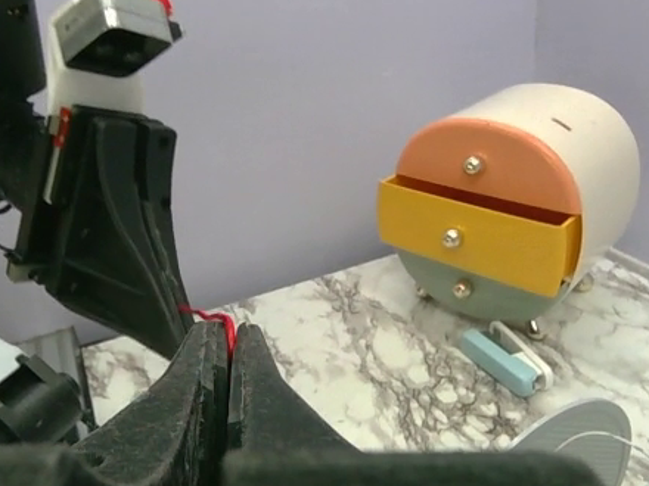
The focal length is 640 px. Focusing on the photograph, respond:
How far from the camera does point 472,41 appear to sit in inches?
36.69

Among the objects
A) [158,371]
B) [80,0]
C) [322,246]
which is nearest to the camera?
[80,0]

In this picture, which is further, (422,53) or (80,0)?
(422,53)

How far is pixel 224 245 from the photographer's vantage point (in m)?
0.894

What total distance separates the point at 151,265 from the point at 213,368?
0.209 metres

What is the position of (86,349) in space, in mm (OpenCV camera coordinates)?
(-312, 140, 808)

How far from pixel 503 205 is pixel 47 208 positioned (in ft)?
1.655

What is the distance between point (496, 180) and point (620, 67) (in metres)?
0.304

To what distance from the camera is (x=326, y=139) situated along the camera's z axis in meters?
0.895

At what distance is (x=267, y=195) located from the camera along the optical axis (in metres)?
0.891

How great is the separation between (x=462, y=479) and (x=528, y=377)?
2.242 ft

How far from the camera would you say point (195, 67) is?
779 millimetres

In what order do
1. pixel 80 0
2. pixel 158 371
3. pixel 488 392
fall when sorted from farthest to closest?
pixel 158 371 > pixel 488 392 > pixel 80 0

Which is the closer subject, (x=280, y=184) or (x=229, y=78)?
(x=229, y=78)

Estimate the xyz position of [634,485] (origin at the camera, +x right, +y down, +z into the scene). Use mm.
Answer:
(268, 212, 580)

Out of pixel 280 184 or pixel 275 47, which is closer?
pixel 275 47

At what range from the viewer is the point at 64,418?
1.769 feet

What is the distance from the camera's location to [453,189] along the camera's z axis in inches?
29.03

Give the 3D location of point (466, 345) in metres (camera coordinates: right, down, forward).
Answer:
(0.158, 0.116, 0.737)

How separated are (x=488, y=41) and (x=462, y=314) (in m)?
0.401

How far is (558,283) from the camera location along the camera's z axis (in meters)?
0.662

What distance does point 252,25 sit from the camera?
78.9 cm

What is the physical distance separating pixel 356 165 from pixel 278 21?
0.235 m
